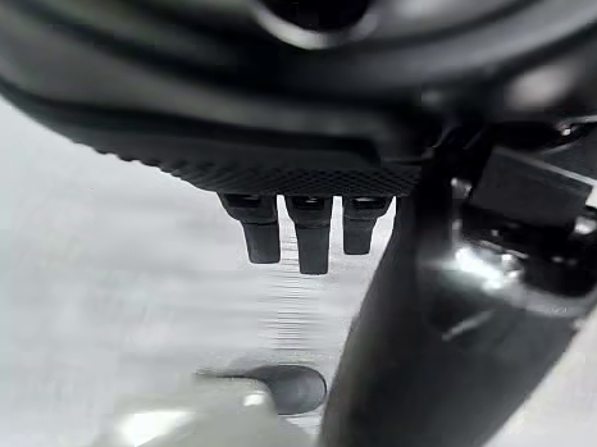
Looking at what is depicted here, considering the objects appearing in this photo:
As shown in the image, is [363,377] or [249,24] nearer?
[249,24]

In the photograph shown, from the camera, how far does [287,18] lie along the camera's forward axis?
5.0 centimetres

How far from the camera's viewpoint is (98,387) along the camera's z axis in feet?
1.76

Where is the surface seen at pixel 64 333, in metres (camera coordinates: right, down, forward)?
(-0.300, 0.146, 0.547)

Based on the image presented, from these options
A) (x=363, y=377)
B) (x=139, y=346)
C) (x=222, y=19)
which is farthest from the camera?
(x=139, y=346)

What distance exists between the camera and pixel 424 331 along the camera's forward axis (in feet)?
0.20

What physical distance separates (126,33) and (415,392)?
6.9 centimetres

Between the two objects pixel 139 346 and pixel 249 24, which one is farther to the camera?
pixel 139 346

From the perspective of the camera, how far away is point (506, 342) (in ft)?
0.18

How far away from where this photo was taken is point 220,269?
1.873ft

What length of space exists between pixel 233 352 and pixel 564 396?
1.788 feet

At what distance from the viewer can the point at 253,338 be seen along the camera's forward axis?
21.90 inches

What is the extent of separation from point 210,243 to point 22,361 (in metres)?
0.27

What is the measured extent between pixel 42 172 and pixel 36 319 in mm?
194

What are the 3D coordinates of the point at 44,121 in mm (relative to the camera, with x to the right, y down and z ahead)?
(-39, -15, 69)

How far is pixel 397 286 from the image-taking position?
64 millimetres

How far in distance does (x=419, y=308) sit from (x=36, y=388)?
2.050ft

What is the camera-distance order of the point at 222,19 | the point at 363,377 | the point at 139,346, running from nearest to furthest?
the point at 222,19
the point at 363,377
the point at 139,346

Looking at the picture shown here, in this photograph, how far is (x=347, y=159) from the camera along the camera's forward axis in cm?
6.4

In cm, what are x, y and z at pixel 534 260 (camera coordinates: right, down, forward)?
(3.6, 0.6, 5.5)

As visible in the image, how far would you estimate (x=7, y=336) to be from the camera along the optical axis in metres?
0.55

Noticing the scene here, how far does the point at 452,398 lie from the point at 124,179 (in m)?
0.59

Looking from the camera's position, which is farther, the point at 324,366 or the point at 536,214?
the point at 324,366
